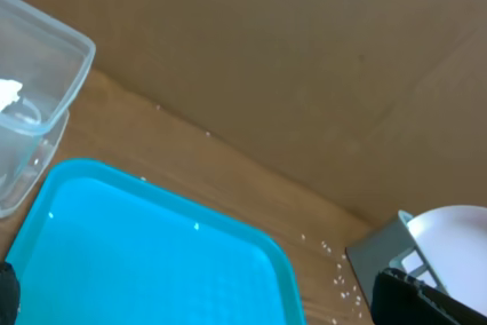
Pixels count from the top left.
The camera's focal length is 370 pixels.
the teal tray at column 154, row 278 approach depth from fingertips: 19.1 centimeters
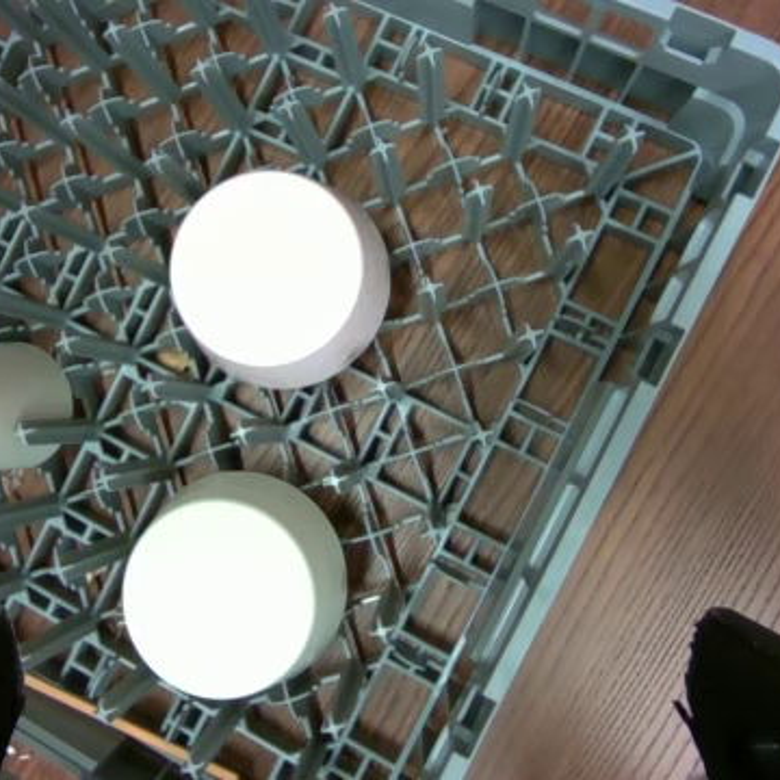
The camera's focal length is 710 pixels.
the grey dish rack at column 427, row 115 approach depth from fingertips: 36.2 centimeters
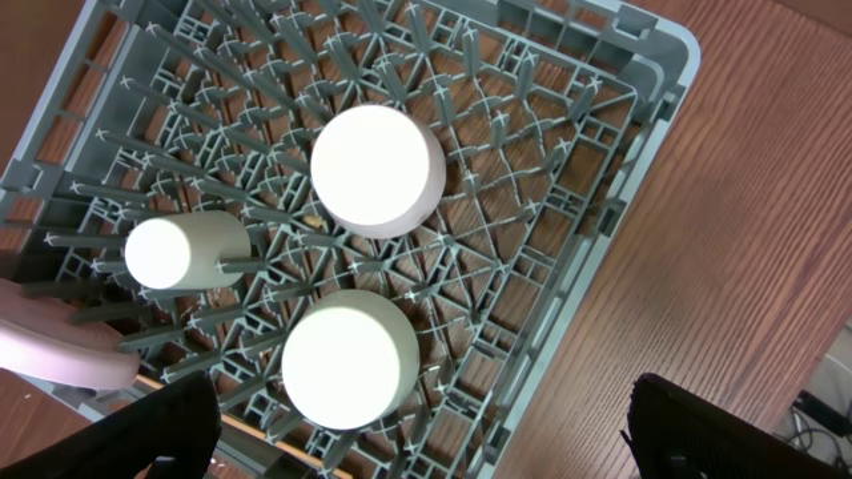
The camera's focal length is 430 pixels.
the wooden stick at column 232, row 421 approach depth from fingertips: 23.3 centimeters
